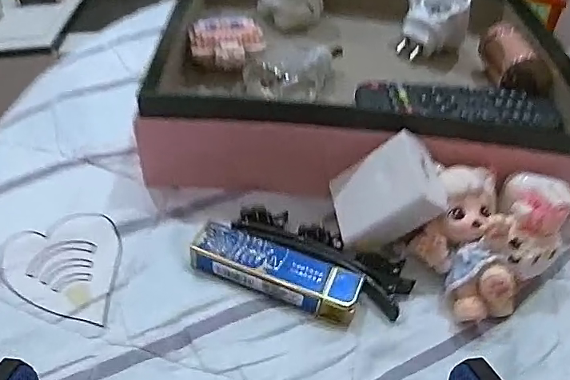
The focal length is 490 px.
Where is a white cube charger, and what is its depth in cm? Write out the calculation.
Pixel: (383, 194)
Edge pixels: (337, 221), (436, 164)
Size in pixels = √((436 - 337)² + (221 - 164)²) = 114 px
True size ≈ 5.6 cm
Distance = focal length × true size / size in pixels = 490 × 5.6 / 114 = 24.1 cm
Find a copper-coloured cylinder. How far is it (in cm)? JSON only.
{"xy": [515, 59], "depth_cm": 30.1}
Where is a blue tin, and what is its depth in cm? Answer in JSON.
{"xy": [279, 271], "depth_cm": 22.1}
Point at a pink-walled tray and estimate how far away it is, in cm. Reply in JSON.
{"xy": [251, 158], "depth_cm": 25.2}
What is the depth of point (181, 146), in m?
0.250
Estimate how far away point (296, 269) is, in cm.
22.1
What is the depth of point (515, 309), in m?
0.219
